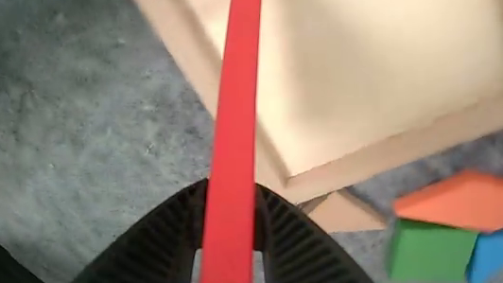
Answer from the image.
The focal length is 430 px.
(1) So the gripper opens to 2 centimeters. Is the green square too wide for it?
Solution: Yes.
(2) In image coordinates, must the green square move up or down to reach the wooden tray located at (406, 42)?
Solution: up
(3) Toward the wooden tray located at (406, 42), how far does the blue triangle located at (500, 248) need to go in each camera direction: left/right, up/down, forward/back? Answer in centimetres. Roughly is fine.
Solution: left 6, up 9, back 4
